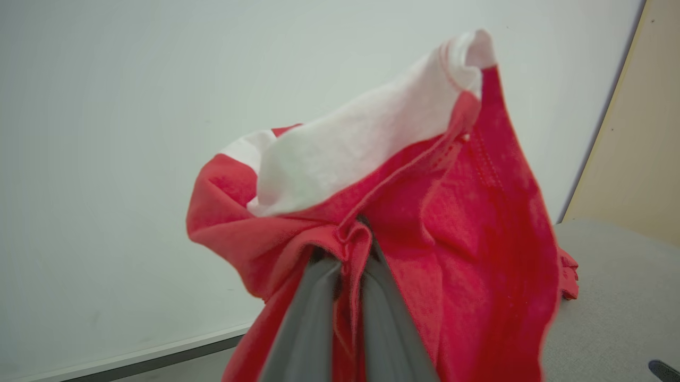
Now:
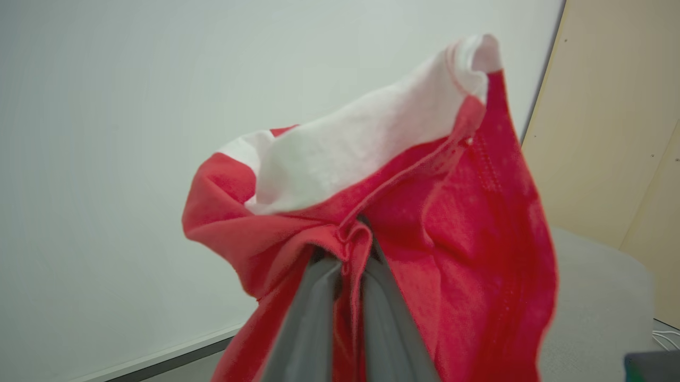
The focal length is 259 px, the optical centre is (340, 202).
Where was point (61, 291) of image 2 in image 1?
[152, 264]
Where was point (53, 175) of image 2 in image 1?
[150, 161]
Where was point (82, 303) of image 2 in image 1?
[168, 276]
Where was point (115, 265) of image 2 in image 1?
[196, 244]
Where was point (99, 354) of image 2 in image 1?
[178, 323]
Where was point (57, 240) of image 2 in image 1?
[150, 219]
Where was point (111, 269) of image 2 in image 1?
[193, 247]
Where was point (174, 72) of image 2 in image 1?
[252, 66]
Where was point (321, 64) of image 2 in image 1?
[386, 53]
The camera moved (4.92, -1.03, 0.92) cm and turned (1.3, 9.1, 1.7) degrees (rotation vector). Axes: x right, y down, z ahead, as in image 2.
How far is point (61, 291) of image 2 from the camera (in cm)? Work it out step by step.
Match in image 1: (152, 264)
Lens distortion: too large to triangulate
Depth by eye ≈ 46.7 cm
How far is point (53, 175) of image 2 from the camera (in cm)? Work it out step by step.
Match in image 1: (150, 161)
Lens distortion: too large to triangulate
Depth by eye ≈ 41.5 cm
